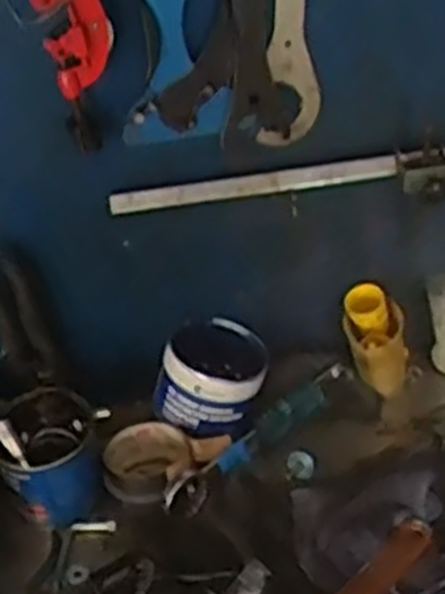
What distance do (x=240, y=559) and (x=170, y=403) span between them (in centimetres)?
16.5

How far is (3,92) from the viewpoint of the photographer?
2.365 ft

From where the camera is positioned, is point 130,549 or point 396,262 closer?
point 130,549

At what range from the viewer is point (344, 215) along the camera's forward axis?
0.855 meters

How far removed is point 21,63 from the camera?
703 millimetres

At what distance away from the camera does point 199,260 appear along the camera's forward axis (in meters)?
0.861

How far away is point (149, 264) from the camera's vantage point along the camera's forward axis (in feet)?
2.819

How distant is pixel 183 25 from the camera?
722 millimetres

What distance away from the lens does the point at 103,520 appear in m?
0.826

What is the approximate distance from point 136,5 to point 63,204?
7.56 inches

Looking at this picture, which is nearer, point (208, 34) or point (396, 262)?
point (208, 34)

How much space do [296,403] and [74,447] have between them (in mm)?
232

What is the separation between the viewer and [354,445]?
0.922 metres

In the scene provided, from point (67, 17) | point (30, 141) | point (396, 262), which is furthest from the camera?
point (396, 262)

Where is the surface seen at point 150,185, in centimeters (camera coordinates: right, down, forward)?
(-6.6, -10.3, 79.3)

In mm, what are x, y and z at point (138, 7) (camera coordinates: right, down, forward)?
(-68, -237, 704)

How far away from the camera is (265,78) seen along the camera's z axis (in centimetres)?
76.0

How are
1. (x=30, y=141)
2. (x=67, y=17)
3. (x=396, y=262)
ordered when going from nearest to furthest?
1. (x=67, y=17)
2. (x=30, y=141)
3. (x=396, y=262)

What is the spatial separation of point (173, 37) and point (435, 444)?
45.2 centimetres

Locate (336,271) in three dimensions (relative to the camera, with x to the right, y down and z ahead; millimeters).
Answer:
(115, -26, 892)

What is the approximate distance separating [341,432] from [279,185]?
0.916ft

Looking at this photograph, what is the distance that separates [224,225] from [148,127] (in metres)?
0.135
